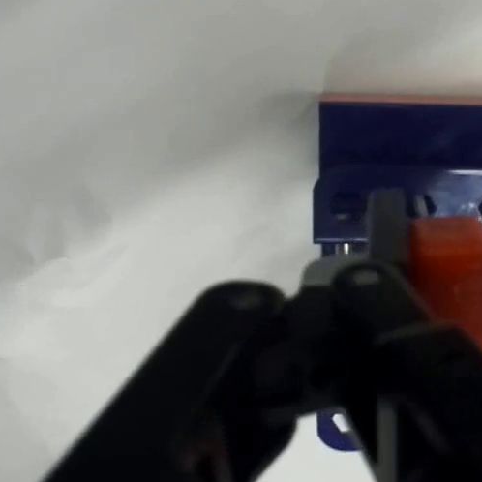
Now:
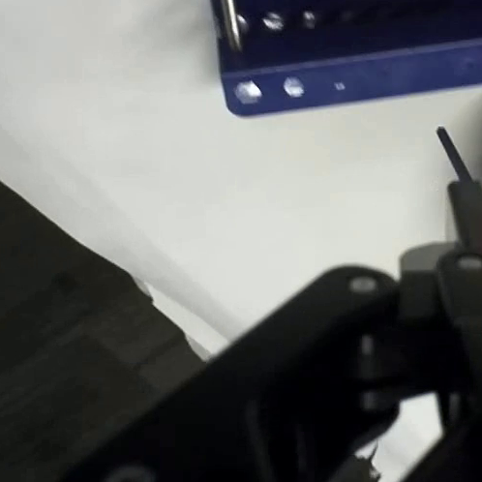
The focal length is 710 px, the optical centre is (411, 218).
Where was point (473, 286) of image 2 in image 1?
on the gripper
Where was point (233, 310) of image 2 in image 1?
out of view
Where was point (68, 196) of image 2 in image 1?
out of view
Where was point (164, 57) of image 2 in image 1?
hidden
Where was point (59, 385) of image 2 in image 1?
out of view
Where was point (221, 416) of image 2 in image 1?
on the gripper
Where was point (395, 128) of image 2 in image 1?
out of view
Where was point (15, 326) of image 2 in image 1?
out of view
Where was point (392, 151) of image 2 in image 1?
out of view
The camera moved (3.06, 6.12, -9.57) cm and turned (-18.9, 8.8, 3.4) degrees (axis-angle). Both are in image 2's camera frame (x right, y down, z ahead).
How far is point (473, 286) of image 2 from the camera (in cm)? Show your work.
Match in image 1: it moves with the camera, so can't triangulate
Estimated depth ≈ 11.6 cm
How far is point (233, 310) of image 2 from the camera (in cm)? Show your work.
Match in image 1: out of view, so can't triangulate
Estimated depth ≈ 47.0 cm
